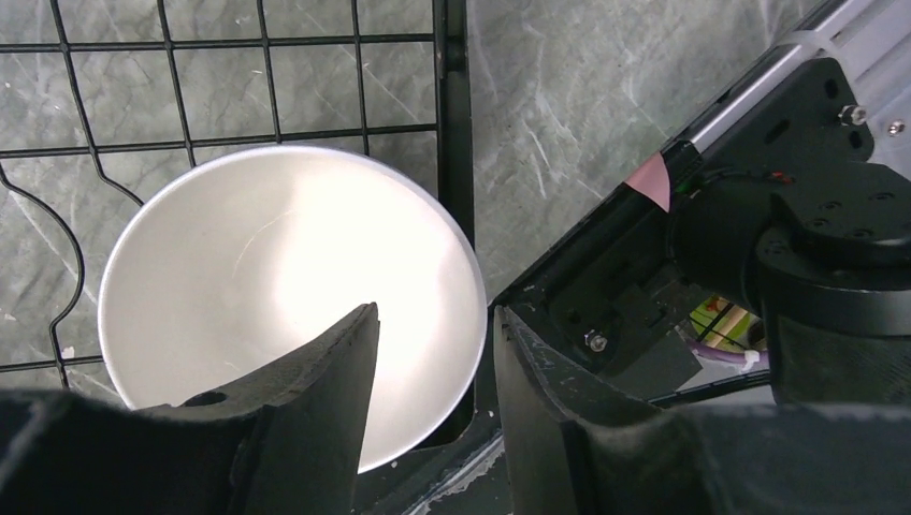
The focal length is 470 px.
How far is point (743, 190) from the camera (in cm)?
21.6
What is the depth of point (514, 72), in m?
0.22
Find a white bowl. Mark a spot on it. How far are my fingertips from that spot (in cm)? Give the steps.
Where the fingertips would meet: at (435, 315), depth: about 14.9 cm
White bowl: at (279, 300), depth: about 19.4 cm
Ahead = object depth - fingertip depth = 19.4 - 14.9 = 4.5 cm
Right of the fingertips: about -6.7 cm
Down from the fingertips: about -0.1 cm
Total distance = sqrt(ahead^2 + right^2 + down^2) = sqrt(4.5^2 + (-6.7)^2 + (-0.1)^2) = 8.1 cm
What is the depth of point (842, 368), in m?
0.15
